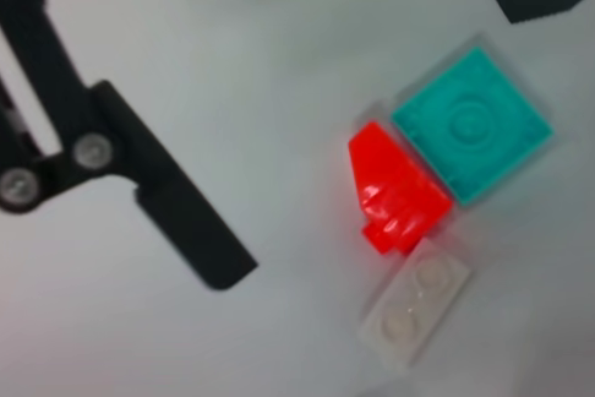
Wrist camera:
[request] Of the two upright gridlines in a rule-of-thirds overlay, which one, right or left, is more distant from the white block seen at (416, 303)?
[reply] Left
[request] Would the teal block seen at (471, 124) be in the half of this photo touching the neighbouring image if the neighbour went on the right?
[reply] Yes
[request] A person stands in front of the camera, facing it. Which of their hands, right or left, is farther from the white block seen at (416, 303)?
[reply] Right
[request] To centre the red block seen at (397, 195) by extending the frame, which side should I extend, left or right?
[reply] Right
